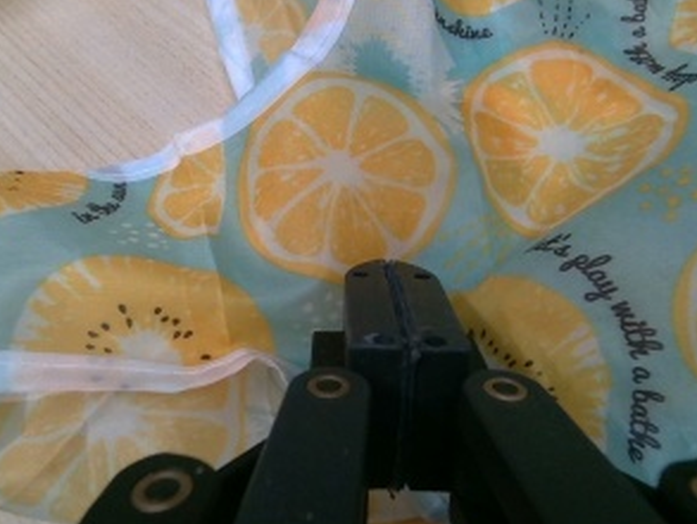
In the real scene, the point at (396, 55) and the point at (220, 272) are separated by 6.0 cm, point to point.
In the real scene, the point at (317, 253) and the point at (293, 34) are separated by 6.6 cm, point to point.
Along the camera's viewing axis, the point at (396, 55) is 11.3 cm out.
